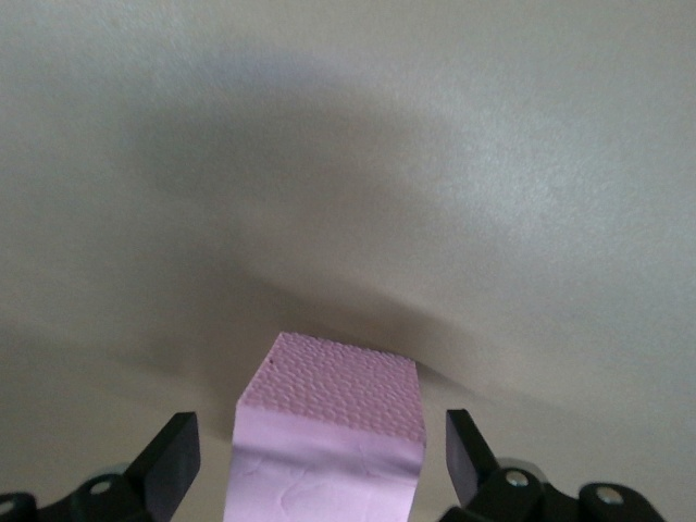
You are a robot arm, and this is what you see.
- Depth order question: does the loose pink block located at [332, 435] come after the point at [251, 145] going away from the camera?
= Nope
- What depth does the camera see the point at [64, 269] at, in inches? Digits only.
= 7.3
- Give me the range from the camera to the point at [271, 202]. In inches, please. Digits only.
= 6.7
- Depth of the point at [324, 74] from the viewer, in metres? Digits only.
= 0.157
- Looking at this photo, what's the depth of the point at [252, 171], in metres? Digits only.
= 0.168
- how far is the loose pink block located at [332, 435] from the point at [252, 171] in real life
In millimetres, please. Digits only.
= 103
